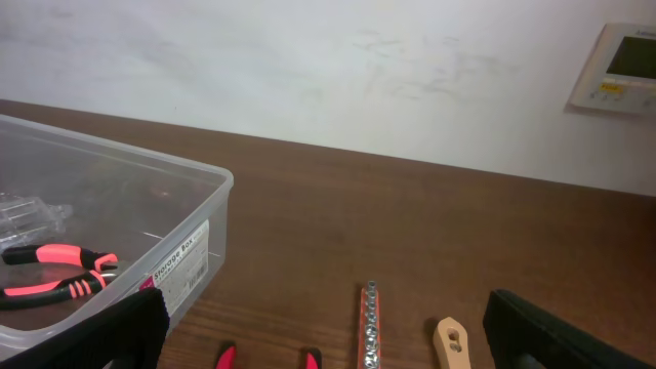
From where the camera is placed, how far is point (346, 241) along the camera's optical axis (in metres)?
0.395

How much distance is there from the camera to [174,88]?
0.615 meters

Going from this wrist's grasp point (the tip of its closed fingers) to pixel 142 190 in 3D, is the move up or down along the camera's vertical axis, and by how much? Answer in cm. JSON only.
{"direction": "up", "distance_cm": 2.8}

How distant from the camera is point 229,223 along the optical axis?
39.7cm

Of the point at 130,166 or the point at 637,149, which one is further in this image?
the point at 637,149

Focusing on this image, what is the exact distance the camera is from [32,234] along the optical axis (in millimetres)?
342

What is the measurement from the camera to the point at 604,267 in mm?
406

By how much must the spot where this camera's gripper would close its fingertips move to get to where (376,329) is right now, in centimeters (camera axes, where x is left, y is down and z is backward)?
(-4.5, 9.1, -19.0)

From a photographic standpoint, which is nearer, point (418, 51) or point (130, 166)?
point (130, 166)

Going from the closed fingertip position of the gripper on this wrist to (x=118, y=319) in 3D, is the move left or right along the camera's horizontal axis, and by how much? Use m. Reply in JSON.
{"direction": "left", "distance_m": 0.046}

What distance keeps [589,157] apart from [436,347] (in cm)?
51.7

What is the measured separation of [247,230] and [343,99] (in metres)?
0.308

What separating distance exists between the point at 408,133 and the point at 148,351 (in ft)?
1.867

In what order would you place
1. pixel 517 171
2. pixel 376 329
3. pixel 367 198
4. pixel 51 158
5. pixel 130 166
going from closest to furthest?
pixel 376 329 → pixel 130 166 → pixel 51 158 → pixel 367 198 → pixel 517 171

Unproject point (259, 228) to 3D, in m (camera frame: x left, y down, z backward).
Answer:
(0.078, 0.054, -0.398)

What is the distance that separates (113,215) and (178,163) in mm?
137

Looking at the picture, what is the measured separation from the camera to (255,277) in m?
0.329

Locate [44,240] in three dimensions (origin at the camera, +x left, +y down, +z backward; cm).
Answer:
(28.7, 5.8, -33.7)

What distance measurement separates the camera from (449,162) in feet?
2.032

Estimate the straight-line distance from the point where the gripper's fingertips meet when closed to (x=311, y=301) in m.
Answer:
0.230

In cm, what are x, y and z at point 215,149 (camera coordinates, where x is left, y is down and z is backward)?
(18.7, -5.8, -56.9)

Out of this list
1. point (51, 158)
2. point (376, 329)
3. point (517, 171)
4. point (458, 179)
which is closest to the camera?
point (376, 329)

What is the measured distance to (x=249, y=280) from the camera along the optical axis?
325 millimetres

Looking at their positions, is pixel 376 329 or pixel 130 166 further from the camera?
pixel 130 166

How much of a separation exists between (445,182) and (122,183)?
465mm

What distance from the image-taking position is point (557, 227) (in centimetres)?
47.4
